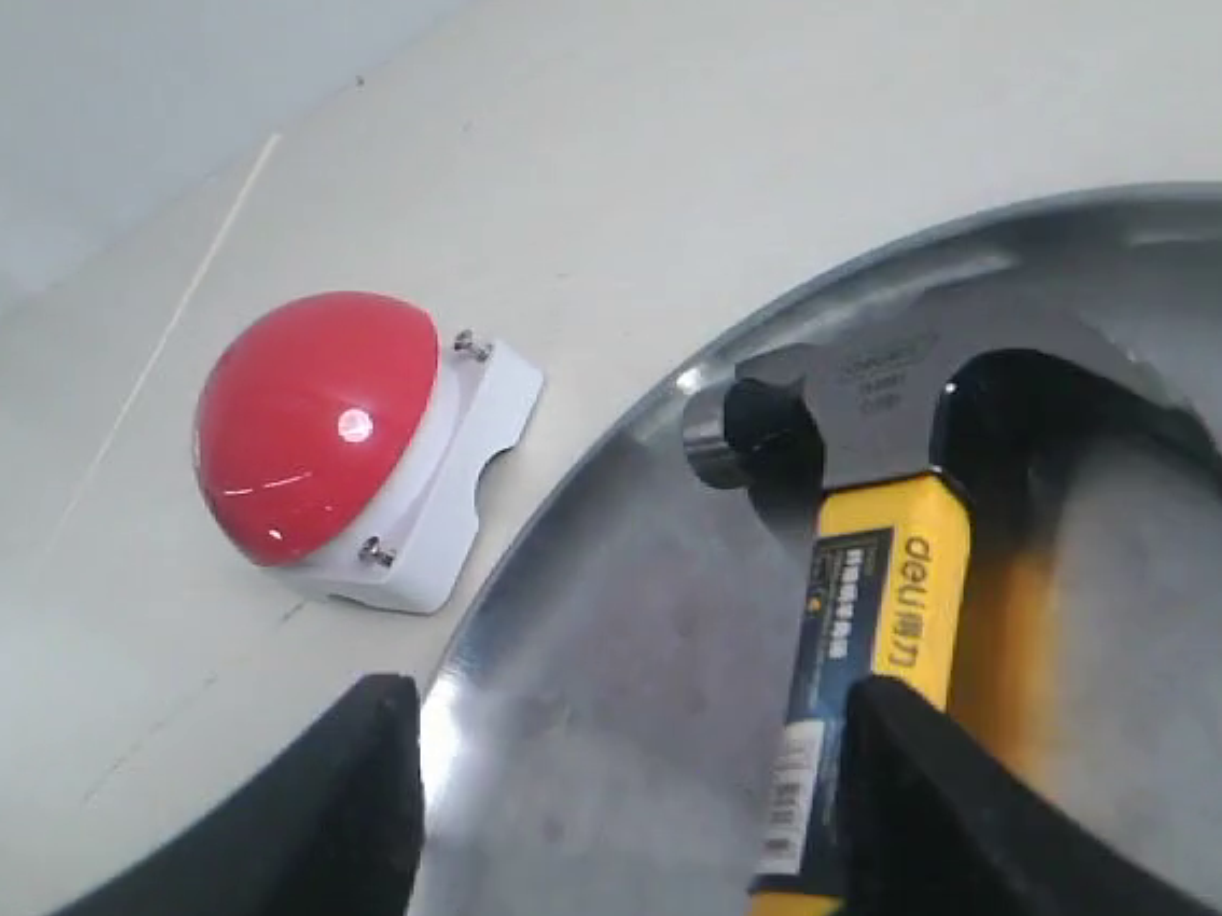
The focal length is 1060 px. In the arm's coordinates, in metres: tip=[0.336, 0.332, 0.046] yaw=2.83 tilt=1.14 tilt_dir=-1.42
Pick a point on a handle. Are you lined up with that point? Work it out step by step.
Handle: pixel (876, 606)
Where the gripper would land if it went straight down: (968, 873)
Offset right in the image: about 0.007 m (as if seen from straight overhead; perspective puts the point's pixel left of the landing spot)
Offset up in the image: about 0.033 m
Image right, in the arm's axes = (cos(yaw), sin(yaw)) = (cos(2.83), sin(2.83)) = (-0.952, 0.307)
Image up, in the arm's axes = (-sin(yaw), cos(yaw)) = (-0.307, -0.952)
Move = offset right * image right + offset up * image up = 0.007 * (-0.952, 0.307) + 0.033 * (-0.307, -0.952) = (-0.017, -0.029) m
Target = tip + move = (0.336, 0.332) + (-0.017, -0.029) = (0.319, 0.303) m
Distance to move = sqrt((-0.017)^2 + (-0.029)^2) = 0.034 m
Lined up (within 0.02 m)? 0.034 >= 0.02, so no
